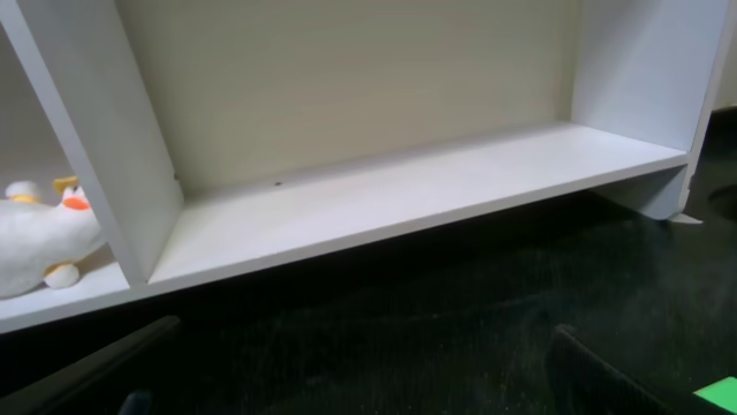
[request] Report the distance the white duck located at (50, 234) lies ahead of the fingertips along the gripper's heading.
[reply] The approach-axis offset between the TCP and the white duck located at (50, 234) is 0.151 m.
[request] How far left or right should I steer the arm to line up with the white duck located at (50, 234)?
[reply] Centering the tool tip on the white duck located at (50, 234) calls for a sideways translation of 0.262 m to the left.
